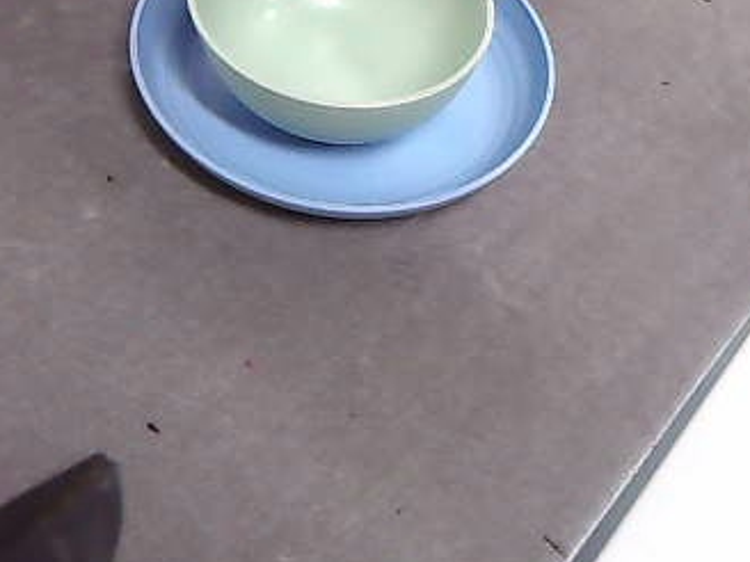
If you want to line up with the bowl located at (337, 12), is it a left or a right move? Left.
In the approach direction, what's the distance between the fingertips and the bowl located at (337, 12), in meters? Around 0.424 meters.
